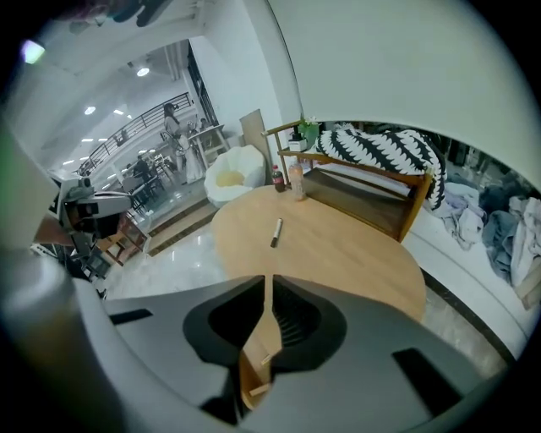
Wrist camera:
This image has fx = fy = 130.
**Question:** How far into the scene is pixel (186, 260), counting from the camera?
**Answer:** About 46.8 inches from the camera.

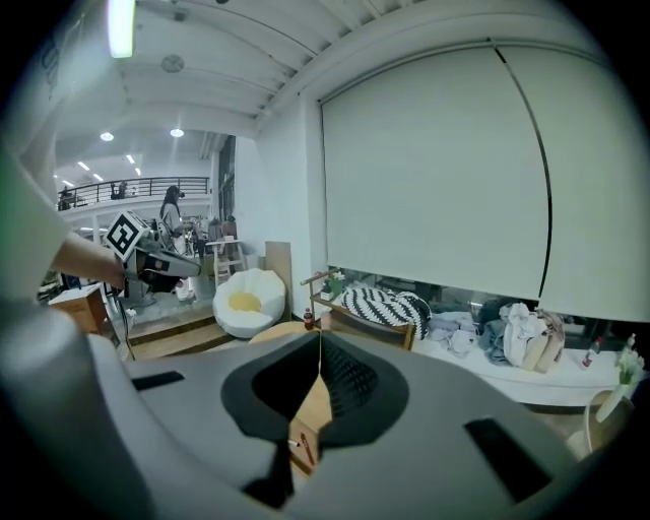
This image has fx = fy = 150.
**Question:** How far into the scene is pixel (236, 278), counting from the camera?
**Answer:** About 74.4 inches from the camera.

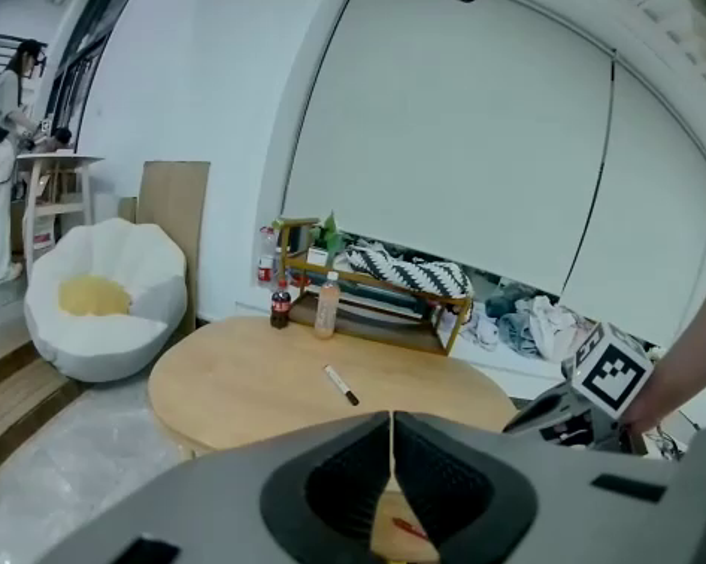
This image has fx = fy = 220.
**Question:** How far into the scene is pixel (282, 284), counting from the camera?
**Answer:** About 28.6 inches from the camera.

